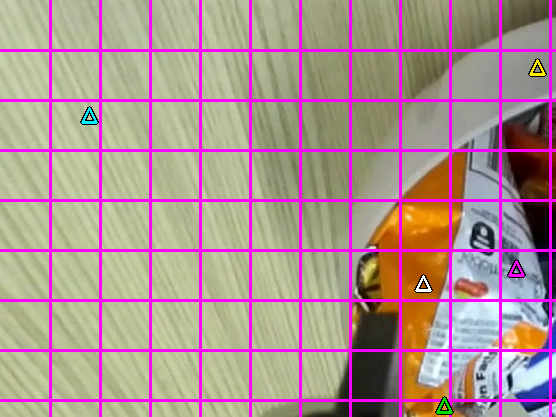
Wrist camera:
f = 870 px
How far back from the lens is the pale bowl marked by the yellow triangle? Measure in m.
0.246 metres
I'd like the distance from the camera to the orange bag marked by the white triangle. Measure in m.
0.268 metres
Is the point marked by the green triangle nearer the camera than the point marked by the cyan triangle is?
yep
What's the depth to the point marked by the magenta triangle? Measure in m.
0.271 metres
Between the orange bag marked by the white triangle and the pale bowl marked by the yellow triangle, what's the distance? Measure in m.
0.074 metres
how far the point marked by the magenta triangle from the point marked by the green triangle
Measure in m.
0.050 metres
